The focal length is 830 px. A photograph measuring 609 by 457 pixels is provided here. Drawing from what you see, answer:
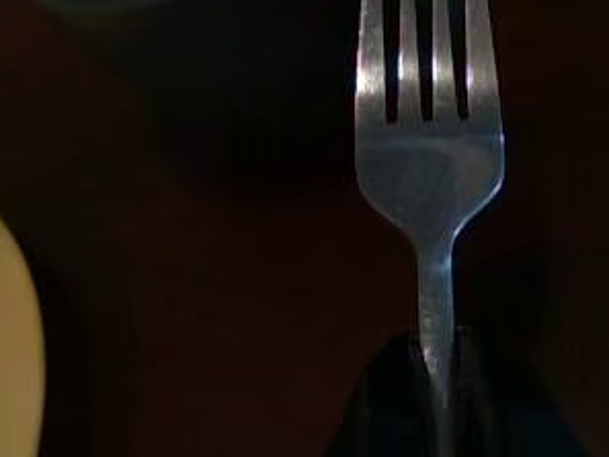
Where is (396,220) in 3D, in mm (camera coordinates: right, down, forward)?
(13, -1, 116)

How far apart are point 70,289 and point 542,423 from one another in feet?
0.47

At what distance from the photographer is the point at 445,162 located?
0.385 feet

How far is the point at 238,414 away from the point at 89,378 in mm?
39

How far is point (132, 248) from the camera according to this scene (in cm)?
20.1

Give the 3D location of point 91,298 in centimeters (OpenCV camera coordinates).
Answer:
(-5.0, 1.7, 19.7)

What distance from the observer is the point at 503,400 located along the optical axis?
0.287ft

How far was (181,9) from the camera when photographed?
0.486 ft

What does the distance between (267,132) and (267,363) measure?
5.3 cm

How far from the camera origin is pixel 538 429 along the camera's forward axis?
0.273 ft

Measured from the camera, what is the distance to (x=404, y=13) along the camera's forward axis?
12.8 centimetres

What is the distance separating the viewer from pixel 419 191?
0.12 m

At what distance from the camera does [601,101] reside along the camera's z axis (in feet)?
0.58

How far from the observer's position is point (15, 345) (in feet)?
0.57

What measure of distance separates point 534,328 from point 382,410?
7.4 centimetres

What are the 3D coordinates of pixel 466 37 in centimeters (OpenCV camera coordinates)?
(2.5, -2.9, 12.8)

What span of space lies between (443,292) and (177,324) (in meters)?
0.09
